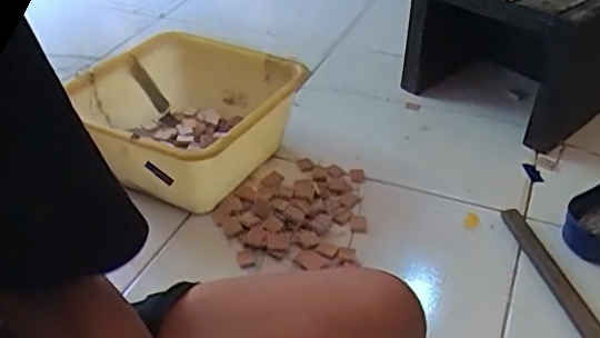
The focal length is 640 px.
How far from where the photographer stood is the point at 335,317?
54.1 centimetres

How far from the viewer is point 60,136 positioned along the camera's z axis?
0.363 m

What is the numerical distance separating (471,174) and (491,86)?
9.68 inches

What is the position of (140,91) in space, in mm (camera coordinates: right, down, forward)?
(-234, -113, 942)

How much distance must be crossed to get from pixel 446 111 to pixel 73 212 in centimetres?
73.3

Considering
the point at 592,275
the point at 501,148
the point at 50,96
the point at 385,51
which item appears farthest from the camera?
the point at 385,51

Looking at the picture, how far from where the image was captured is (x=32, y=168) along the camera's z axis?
0.371 m

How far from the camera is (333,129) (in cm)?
107.0

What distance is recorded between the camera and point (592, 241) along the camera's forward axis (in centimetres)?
74.5

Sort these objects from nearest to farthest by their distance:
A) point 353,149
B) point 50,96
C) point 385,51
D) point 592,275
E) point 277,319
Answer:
point 50,96 → point 277,319 → point 592,275 → point 353,149 → point 385,51

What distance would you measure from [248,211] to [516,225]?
33.2 centimetres

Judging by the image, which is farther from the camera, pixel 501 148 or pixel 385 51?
pixel 385 51

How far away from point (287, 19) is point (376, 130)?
0.648m

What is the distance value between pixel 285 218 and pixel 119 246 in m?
0.392

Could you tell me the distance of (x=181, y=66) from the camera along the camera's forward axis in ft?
3.282

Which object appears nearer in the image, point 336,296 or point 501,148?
point 336,296

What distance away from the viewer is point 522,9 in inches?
33.97

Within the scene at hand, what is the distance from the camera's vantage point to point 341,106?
1083 mm

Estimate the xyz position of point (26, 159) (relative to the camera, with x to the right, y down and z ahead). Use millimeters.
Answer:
(-157, -5, 368)

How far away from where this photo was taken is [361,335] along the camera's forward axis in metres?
0.531

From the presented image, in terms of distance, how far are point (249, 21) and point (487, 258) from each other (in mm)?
1067

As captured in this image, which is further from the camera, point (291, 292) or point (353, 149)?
point (353, 149)

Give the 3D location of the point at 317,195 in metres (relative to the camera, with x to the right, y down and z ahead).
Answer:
(0.022, 0.034, 0.836)
